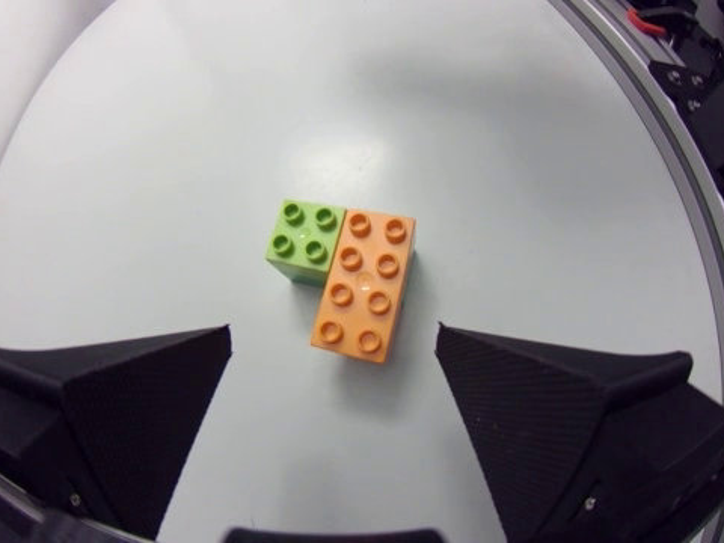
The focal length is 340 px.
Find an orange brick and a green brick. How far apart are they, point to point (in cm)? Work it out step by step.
Orange brick: at (358, 309), depth ≈ 13.6 cm
Green brick: at (302, 246), depth ≈ 15.2 cm
Gap across the image ≈ 3.5 cm
Depth gap = 15.2 − 13.6 = 1.6 cm
Straight-line distance = √(gap across the image² + depth gap²) = √(3.5² + 1.6²) = 3.8 cm
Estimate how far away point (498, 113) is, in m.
0.20
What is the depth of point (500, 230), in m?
0.17
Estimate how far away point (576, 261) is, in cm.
15.6
